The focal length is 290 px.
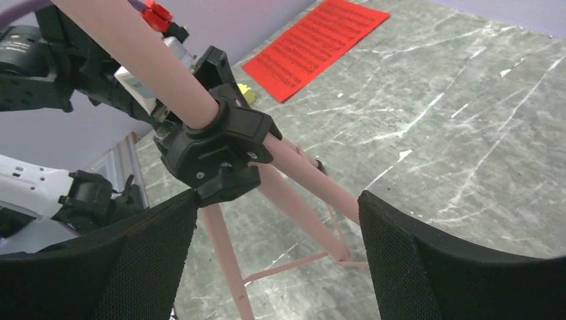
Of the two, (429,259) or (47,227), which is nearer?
(429,259)

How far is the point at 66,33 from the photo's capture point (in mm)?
263

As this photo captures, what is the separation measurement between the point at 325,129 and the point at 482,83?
0.249 metres

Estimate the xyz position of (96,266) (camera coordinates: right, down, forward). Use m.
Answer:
(-0.048, 0.027, 0.071)

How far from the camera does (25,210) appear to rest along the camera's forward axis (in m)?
0.435

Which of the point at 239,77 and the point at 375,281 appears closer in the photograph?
the point at 375,281

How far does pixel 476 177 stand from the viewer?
0.366 m

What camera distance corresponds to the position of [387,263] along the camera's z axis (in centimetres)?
10.4

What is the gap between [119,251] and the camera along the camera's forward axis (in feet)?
0.264

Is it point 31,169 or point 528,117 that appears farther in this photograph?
point 31,169

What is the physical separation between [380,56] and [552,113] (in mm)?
282

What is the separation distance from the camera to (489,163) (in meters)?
0.369

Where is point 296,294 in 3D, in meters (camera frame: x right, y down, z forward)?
(0.010, 0.179, 0.380)

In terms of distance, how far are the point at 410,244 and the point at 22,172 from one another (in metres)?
0.537

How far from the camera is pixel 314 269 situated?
388 mm

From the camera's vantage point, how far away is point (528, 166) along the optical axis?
1.145 feet

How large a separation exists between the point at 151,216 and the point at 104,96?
259 mm
